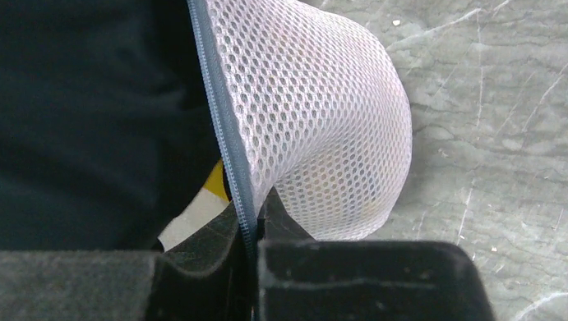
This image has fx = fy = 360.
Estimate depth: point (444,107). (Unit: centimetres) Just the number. 22.2
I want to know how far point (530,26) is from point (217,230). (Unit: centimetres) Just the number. 21.1
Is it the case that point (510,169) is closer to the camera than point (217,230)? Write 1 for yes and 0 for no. 0
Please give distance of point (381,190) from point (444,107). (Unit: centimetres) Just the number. 7.4
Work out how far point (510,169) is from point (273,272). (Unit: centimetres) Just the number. 22.4
